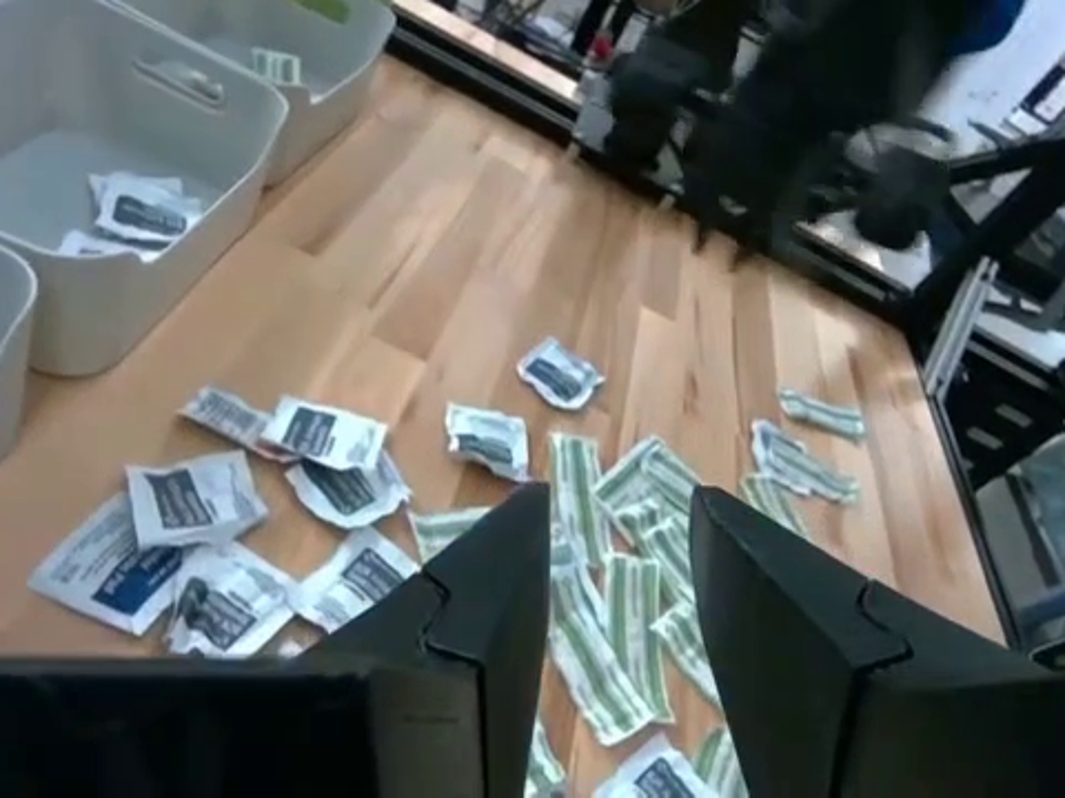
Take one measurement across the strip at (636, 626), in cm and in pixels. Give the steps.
Actual size ≈ 7.3 cm
Endpoints: (630, 558), (642, 695)
Apparent size = √((642 − 630)² + (695 − 558)²) = 138 px
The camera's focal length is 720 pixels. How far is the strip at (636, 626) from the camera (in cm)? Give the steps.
Depth = focal length × actual size ÷ apparent size = 720 × 7.3 ÷ 138 = 38.1 cm
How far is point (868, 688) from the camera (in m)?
0.058
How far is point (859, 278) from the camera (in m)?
0.793
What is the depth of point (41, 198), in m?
0.387
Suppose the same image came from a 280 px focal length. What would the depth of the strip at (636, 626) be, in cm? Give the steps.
Depth = focal length × actual size ÷ apparent size = 280 × 7.3 ÷ 138 = 14.8 cm
